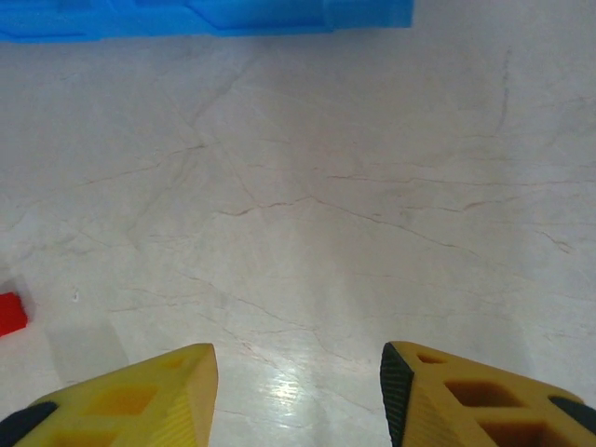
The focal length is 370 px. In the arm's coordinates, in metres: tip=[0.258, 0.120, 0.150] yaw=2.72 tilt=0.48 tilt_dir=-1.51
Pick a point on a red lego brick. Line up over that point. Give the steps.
Red lego brick: pixel (17, 320)
Spot straight below the gripper: (350, 272)
Error right in the picture ≈ -0.265 m
Error up in the picture ≈ -0.047 m
Picture right, in the arm's axes = (cos(yaw), sin(yaw)) = (cos(2.72), sin(2.72)) = (-0.912, 0.409)
Picture up, in the arm's axes = (-sin(yaw), cos(yaw)) = (-0.409, -0.912)
Move = error right × picture right + error up × picture up = -0.265 × (-0.912, 0.409) + (-0.047) × (-0.409, -0.912) = (0.261, -0.066) m
New position = tip + move = (0.258, 0.120) + (0.261, -0.066) = (0.519, 0.054) m
Length of the move = √(0.261² + (-0.066)²) = 0.269 m
Lined up already (within 0.02 m)? 0.269 ≥ 0.02, so no
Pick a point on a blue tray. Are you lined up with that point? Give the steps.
Blue tray: pixel (28, 20)
Spot straight below the gripper: (350, 272)
Error right in the picture ≈ -0.191 m
Error up in the picture ≈ 0.157 m
Picture right, in the arm's axes = (cos(yaw), sin(yaw)) = (cos(2.72), sin(2.72)) = (-0.912, 0.409)
Picture up, in the arm's axes = (-sin(yaw), cos(yaw)) = (-0.409, -0.912)
Move = error right × picture right + error up × picture up = -0.191 × (-0.912, 0.409) + 0.157 × (-0.409, -0.912) = (0.110, -0.221) m
New position = tip + move = (0.258, 0.120) + (0.110, -0.221) = (0.368, -0.101) m
Length of the move = √(0.110² + (-0.221)²) = 0.247 m
Lined up (within 0.02 m)? 0.247 ≥ 0.02, so no
